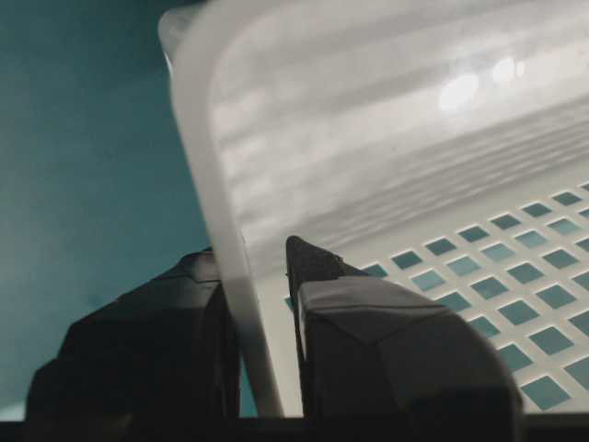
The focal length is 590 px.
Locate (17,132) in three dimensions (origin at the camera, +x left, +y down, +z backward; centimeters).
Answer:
(9.8, -3.1, -21.4)

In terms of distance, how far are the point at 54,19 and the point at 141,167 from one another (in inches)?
2.46

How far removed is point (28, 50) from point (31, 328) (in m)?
0.11

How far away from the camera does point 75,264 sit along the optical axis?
24.1cm

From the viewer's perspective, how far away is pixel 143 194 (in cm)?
24.0

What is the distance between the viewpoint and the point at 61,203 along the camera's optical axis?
0.754 feet

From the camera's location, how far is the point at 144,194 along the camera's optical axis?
0.24 meters

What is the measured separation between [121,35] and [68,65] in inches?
0.87

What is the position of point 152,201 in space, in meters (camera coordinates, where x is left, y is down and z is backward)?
(0.054, -0.007, -0.242)

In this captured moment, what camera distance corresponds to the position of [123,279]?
0.25m

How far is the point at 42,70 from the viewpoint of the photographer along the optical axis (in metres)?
0.21

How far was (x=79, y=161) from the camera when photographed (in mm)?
226

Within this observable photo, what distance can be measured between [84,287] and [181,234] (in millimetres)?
46

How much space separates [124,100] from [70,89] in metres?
0.02

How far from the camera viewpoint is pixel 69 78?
0.21 meters

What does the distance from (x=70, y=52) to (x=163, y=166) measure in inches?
2.17

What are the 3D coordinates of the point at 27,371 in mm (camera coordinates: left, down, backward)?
(111, 67, -251)

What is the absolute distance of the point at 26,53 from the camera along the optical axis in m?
0.20
